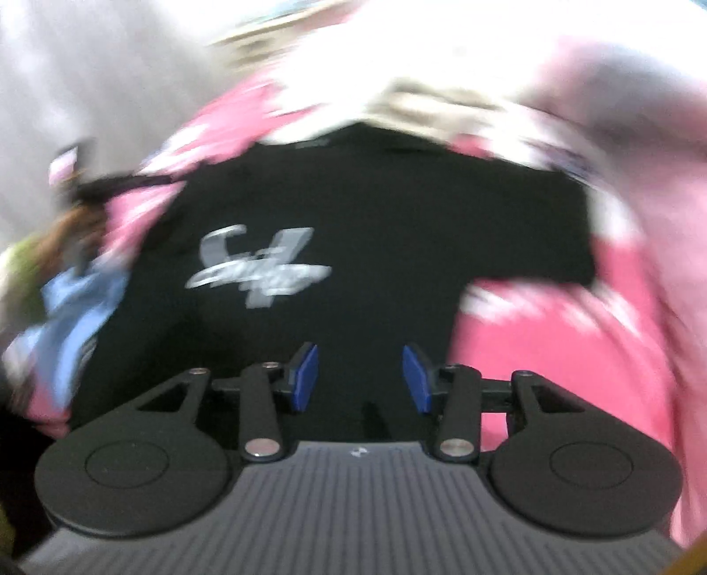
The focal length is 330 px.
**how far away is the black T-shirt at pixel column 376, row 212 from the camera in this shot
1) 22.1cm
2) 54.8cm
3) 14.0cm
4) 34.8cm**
4)

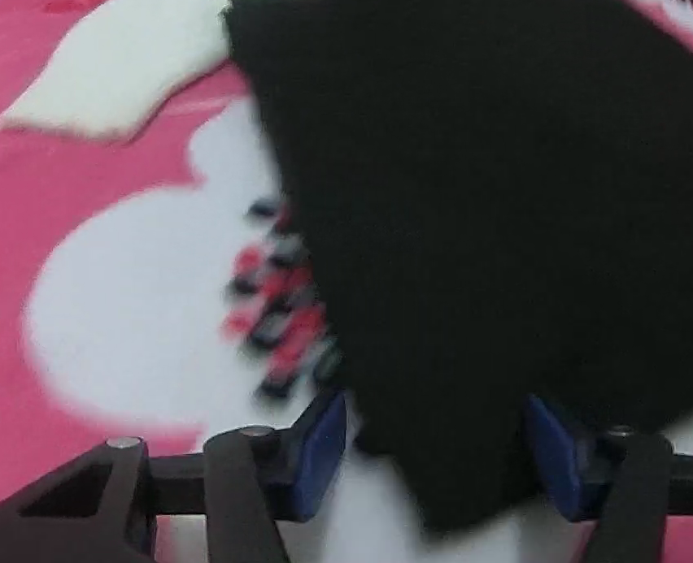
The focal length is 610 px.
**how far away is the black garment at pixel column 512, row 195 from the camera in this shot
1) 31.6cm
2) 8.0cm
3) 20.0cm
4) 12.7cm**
3)

